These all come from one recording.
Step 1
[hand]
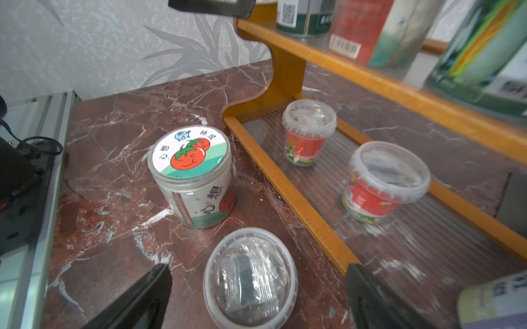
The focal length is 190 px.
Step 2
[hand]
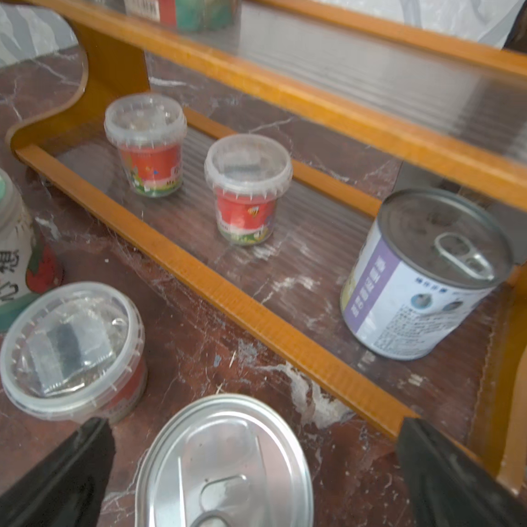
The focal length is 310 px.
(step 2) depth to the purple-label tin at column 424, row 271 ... 16.2cm.
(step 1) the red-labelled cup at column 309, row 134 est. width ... 5.9cm.
